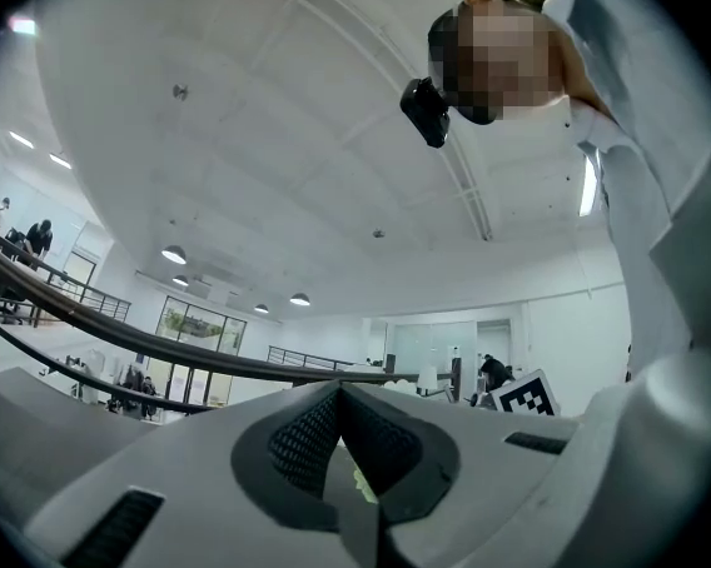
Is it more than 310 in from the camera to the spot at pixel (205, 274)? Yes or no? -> no
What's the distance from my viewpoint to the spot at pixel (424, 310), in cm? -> 379.2 cm
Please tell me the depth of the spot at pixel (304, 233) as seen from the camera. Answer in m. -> 4.292 m
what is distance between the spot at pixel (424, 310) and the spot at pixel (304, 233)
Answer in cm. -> 320.7 cm
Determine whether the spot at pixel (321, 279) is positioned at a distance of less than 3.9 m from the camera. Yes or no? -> no
